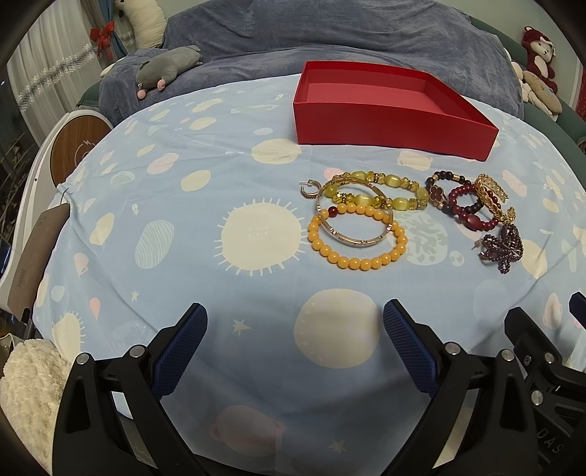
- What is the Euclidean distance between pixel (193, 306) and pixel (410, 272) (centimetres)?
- 13.2 centimetres
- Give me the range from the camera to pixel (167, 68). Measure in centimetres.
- 72.7 centimetres
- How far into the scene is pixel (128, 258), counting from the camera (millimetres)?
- 162 millimetres
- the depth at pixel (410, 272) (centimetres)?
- 13.4 centimetres
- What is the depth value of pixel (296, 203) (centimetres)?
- 17.7 centimetres
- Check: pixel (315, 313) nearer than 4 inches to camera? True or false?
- False
